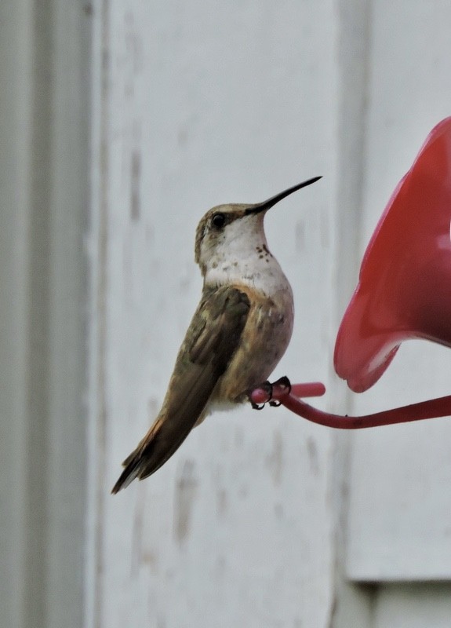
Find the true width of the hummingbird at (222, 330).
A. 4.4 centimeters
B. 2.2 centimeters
B.
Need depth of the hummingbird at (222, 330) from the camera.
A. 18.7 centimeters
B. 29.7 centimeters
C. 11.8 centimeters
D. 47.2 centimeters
B.
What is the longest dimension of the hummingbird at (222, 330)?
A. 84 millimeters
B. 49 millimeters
A.
